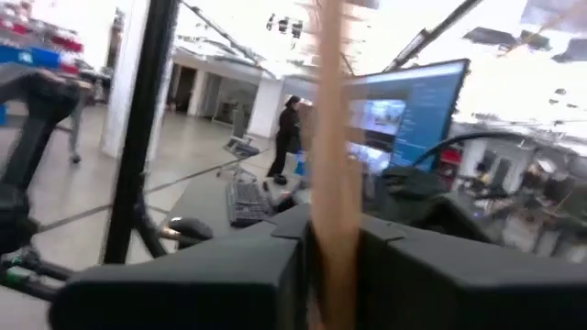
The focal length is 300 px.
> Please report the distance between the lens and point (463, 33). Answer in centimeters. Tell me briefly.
358.7cm or so.
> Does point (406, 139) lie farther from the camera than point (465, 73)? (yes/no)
Yes
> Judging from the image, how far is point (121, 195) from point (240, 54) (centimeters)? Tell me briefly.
Roughly 509.7cm.
